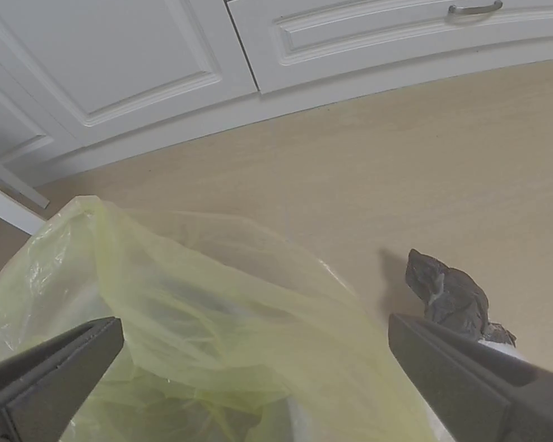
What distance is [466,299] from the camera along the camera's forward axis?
0.265 meters

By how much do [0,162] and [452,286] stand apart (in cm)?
92.4

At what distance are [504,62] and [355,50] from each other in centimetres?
36.4

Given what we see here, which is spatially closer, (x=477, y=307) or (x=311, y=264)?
(x=477, y=307)

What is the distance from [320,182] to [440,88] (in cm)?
32.5

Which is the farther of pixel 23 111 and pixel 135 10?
pixel 23 111

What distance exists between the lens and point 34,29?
0.948ft

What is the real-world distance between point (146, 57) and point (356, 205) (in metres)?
0.409

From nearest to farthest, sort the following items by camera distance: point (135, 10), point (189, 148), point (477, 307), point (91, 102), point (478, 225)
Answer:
point (477, 307), point (135, 10), point (478, 225), point (91, 102), point (189, 148)

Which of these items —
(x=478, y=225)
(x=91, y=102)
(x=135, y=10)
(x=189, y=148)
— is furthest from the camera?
(x=189, y=148)

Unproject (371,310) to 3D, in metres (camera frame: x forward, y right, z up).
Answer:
(0.385, 0.129, -0.122)

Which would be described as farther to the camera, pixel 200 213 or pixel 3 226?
pixel 3 226

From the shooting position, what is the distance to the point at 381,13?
1.198 ft

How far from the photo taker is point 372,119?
51.4cm

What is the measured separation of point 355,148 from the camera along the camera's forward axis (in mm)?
495

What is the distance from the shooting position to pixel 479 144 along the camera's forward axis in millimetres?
442

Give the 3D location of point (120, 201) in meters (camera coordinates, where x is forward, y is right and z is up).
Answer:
(0.566, -0.330, 0.035)

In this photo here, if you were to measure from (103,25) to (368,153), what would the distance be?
475 mm

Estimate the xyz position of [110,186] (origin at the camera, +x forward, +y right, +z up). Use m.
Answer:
(0.595, -0.377, 0.070)

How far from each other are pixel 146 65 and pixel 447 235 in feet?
1.760

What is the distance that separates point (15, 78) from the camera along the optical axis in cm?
35.1

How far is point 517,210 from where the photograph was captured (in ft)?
1.260

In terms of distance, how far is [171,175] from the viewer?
0.565 m
